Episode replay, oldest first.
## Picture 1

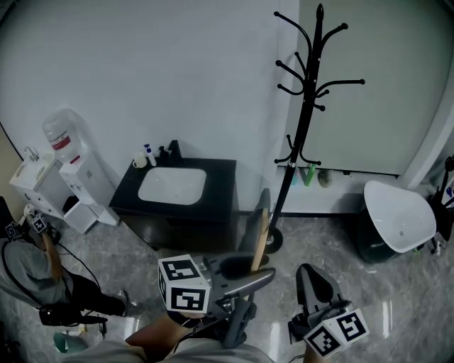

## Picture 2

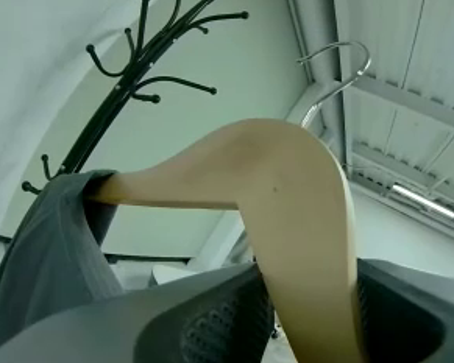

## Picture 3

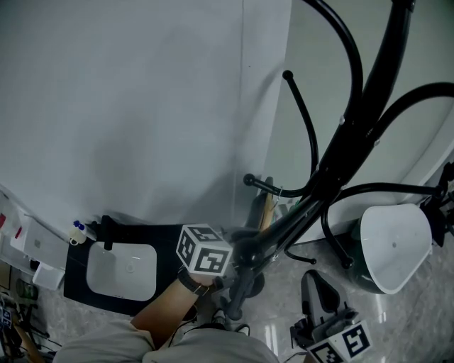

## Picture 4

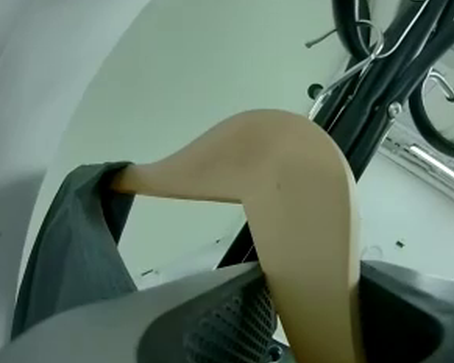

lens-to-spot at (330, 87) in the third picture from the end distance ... 199 cm.
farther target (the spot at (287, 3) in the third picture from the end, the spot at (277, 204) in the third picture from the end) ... The spot at (287, 3) in the third picture from the end.
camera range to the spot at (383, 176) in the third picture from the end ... 326 cm.
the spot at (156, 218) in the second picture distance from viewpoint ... 159 cm.
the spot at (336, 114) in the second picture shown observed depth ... 244 cm.
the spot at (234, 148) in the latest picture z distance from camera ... 11 cm.
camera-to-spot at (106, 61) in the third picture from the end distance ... 85 cm.
